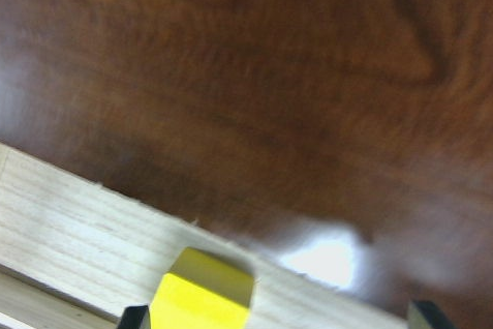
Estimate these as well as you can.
the block depth value (millimetres)	265
hand lateral shift for the block (millimetres; count right as positive)	-34
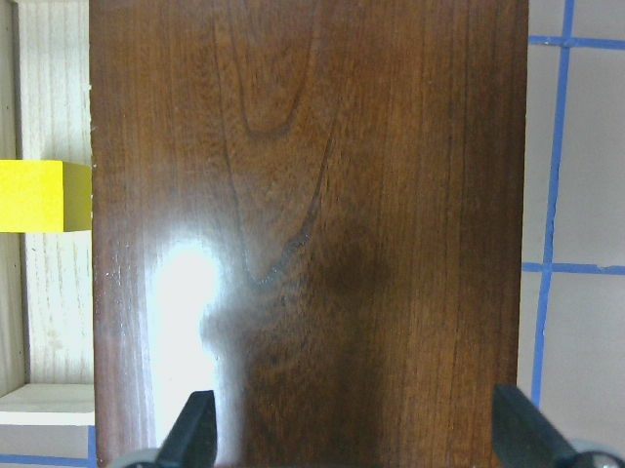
the block at pixel [44, 194] depth value (millimetres)	310
hand lateral shift for the block at pixel [44, 194] (millimetres; use signs: + is right)	-199
